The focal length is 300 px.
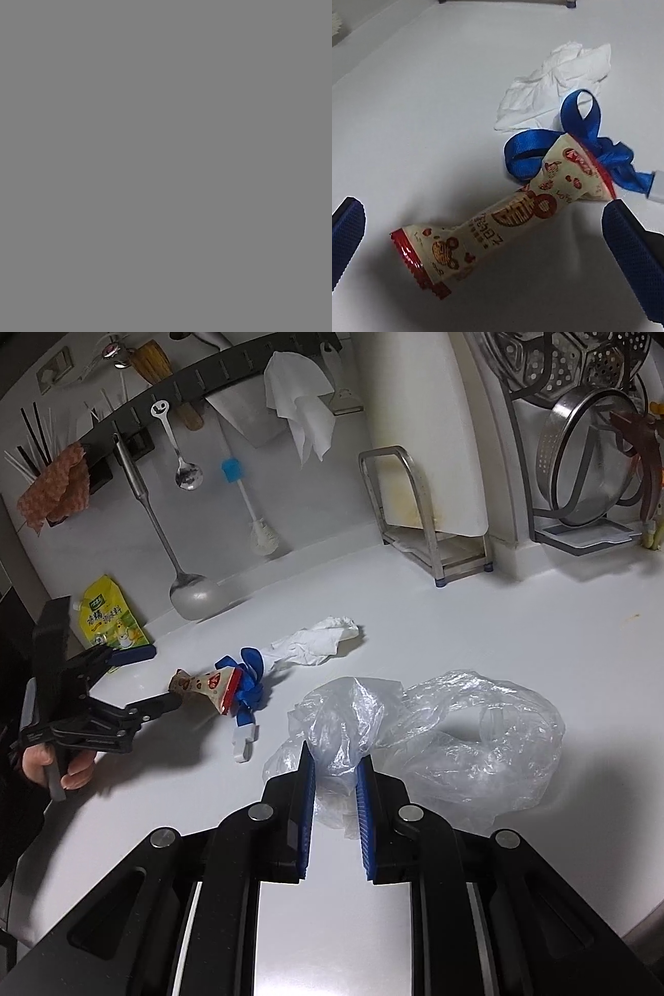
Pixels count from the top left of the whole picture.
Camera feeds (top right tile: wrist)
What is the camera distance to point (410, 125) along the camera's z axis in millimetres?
240

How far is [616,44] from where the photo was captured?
0.865ft

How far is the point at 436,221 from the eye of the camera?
18.1 centimetres

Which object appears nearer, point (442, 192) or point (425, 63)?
point (442, 192)

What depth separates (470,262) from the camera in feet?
0.421

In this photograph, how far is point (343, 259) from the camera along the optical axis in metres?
0.090

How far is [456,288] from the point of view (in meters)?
0.153

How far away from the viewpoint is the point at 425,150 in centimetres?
22.0

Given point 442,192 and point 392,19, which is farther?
point 392,19

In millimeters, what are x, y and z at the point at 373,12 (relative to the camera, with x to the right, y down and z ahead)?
(-167, -199, 331)

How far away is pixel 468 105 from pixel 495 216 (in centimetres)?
13.6

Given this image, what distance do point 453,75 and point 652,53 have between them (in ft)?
0.655

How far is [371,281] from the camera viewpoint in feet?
0.525

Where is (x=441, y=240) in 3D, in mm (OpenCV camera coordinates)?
(-26, 35, 134)

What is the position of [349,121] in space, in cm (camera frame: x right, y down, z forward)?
(-14.3, -3.9, 25.9)

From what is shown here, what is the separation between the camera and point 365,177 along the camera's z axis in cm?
21.3

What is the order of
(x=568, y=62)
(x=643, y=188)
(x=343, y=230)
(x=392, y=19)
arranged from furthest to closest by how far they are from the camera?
1. (x=392, y=19)
2. (x=568, y=62)
3. (x=643, y=188)
4. (x=343, y=230)

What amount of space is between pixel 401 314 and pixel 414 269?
0.108ft

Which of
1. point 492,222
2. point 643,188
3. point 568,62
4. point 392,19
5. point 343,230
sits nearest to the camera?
point 343,230

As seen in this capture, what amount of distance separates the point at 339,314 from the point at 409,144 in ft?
0.458

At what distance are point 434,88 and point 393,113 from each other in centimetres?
4.5

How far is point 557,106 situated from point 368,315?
0.615 feet

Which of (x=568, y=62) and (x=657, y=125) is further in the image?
(x=568, y=62)
